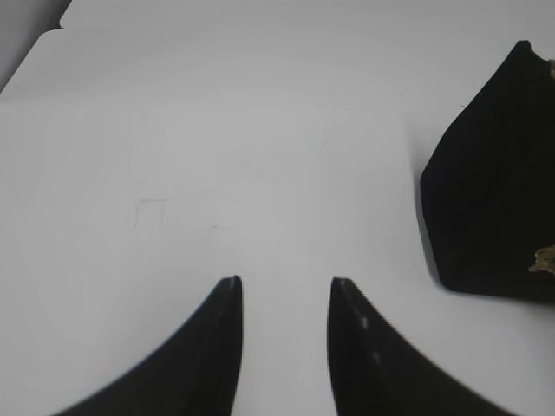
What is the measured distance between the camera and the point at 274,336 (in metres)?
0.273

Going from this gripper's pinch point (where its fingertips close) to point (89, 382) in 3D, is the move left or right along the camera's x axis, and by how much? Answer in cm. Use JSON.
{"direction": "left", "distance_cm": 11.3}

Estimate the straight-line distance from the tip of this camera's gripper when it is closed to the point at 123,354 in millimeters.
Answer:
183

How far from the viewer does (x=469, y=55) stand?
1.697 ft

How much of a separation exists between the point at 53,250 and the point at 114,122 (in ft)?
0.468

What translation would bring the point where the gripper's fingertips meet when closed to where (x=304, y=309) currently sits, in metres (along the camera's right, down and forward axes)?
(0.015, 0.044, 0.166)

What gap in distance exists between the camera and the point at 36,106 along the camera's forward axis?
0.411m

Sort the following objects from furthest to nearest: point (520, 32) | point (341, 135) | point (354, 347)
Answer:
point (520, 32), point (341, 135), point (354, 347)

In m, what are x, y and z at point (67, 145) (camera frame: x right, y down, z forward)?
(-0.187, -0.045, 0.377)

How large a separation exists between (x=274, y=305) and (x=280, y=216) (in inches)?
3.03

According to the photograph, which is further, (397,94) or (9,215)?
(397,94)

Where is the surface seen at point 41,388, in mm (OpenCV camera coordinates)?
(-137, 111, 246)

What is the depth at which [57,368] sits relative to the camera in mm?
254

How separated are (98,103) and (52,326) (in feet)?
0.754

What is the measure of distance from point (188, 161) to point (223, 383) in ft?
0.982

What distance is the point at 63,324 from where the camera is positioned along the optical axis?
0.891ft

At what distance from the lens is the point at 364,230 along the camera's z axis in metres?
0.332

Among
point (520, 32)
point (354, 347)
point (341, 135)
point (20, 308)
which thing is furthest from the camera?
point (520, 32)

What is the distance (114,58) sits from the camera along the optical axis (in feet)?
1.556

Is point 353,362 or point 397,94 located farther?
point 397,94

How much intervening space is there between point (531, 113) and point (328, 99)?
22.9 centimetres

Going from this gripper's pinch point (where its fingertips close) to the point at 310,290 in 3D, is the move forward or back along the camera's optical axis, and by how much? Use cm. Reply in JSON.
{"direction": "forward", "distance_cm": 17.5}

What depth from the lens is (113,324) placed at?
0.896 ft

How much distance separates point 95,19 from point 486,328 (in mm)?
536

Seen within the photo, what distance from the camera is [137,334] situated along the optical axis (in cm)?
27.0

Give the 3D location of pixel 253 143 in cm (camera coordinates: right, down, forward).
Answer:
(-2.4, -4.8, 39.3)

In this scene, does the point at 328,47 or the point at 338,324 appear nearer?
the point at 338,324
